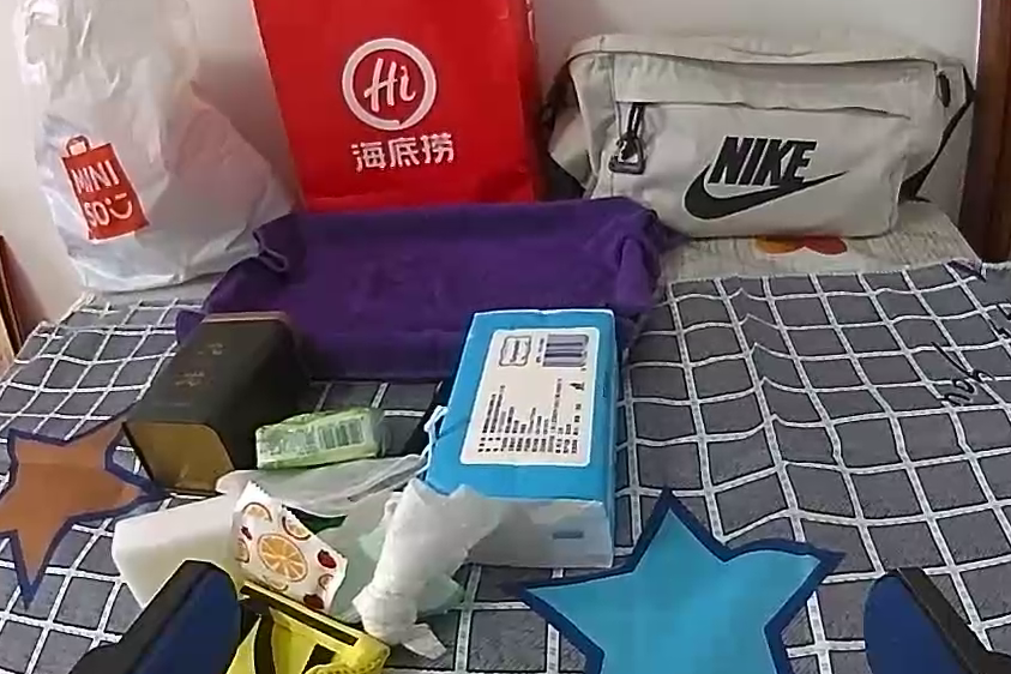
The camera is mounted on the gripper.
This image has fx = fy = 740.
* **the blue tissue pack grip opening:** 0.09 metres
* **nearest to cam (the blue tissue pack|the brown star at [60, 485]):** The blue tissue pack
